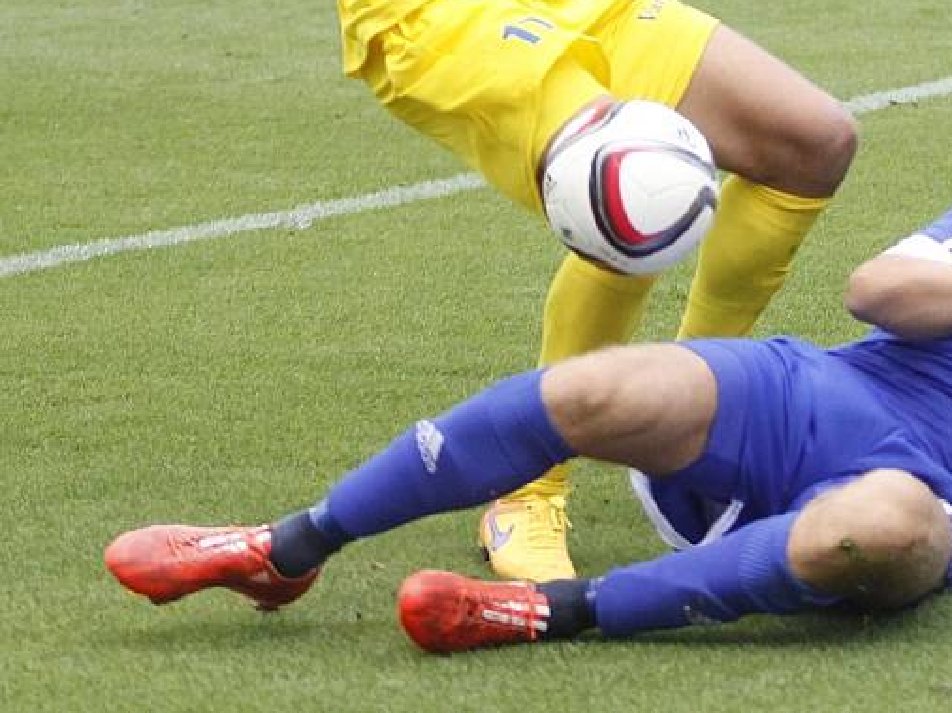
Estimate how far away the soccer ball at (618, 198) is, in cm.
859.3
